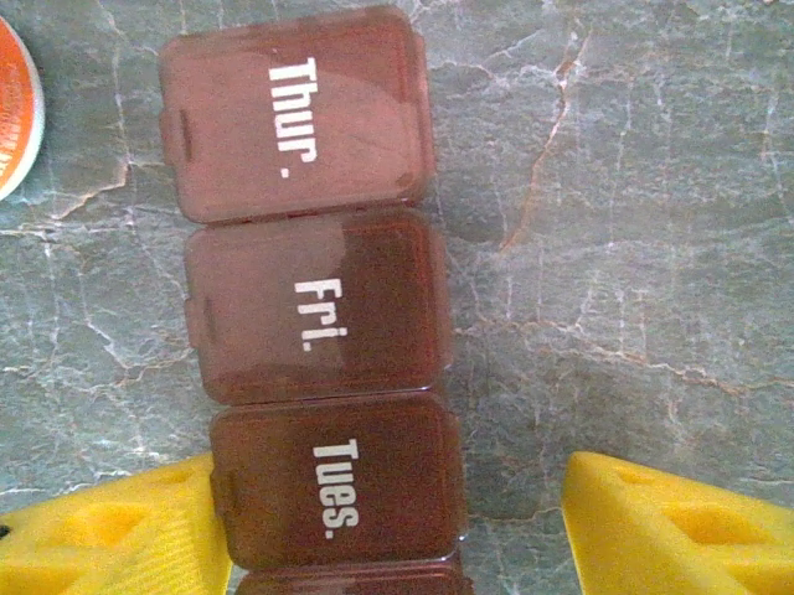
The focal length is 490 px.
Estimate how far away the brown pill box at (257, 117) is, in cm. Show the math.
Actual span ≈ 4.1 cm
Edges: (161, 127), (428, 102)
Span in the image = √((428 − 161)² + (127 − 102)²) = 268 px
Distance from the camera = focal length × actual span ÷ span in the image = 490 × 4.1 ÷ 268 = 7.5 cm
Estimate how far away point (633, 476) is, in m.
0.08
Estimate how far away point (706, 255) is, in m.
0.09
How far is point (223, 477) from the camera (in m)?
0.08
